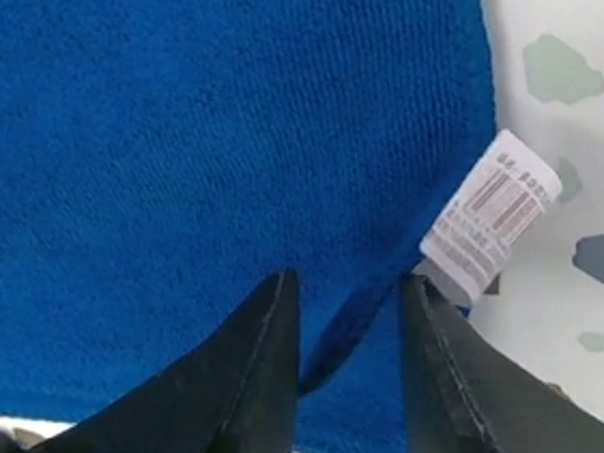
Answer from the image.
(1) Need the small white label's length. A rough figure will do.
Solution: about 27 millimetres
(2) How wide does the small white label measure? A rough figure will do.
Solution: about 14 millimetres
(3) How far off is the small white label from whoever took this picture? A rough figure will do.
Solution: about 150 millimetres
